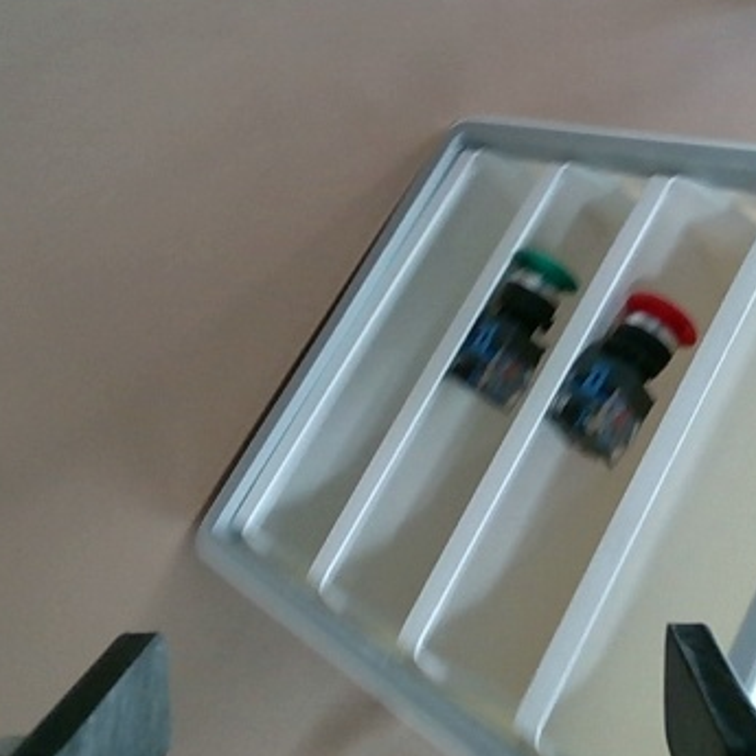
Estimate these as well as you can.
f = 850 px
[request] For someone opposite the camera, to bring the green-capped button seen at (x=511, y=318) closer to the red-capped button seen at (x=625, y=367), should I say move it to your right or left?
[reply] left
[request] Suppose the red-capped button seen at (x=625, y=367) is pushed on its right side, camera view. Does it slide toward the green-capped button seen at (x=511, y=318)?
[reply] yes
